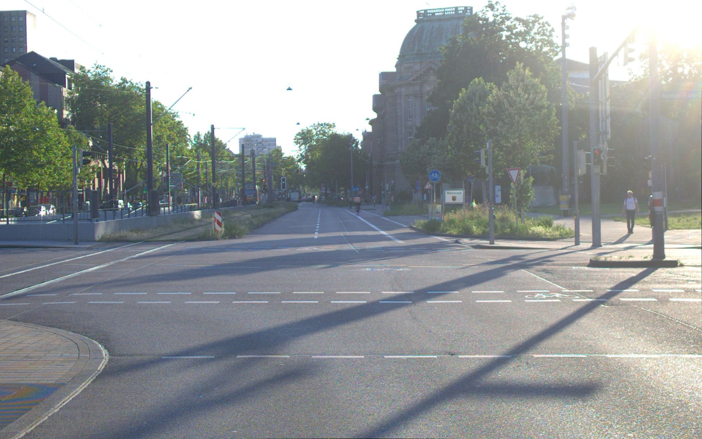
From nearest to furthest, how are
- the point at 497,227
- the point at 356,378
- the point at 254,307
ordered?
the point at 356,378, the point at 254,307, the point at 497,227

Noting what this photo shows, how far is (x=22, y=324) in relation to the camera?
15.3m

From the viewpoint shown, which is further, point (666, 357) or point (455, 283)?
point (455, 283)

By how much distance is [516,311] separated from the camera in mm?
16743

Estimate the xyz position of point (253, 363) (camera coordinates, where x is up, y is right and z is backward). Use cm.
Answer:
(-135, -87, -1149)

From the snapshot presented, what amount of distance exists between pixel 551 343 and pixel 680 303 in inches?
214

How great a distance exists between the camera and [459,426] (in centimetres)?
836

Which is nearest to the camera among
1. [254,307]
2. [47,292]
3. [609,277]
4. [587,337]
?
[587,337]

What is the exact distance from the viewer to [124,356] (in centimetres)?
1210

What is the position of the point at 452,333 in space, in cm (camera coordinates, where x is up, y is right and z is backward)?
(-131, 115, -1390)

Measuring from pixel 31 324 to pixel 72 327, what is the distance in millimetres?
758

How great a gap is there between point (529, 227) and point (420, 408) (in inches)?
1701

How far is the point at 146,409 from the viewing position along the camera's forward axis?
9159mm

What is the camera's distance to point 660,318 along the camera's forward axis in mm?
15709

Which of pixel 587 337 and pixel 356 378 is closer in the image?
pixel 356 378

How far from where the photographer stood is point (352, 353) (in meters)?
12.2

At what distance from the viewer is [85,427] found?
27.3ft

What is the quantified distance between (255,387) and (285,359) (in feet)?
5.66

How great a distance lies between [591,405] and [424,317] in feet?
22.4

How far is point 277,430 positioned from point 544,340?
19.0 feet

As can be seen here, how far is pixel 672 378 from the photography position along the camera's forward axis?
10.6 metres

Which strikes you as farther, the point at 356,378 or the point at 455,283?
the point at 455,283

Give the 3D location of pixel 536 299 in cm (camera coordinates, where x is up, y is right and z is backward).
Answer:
(-125, 278, -1855)
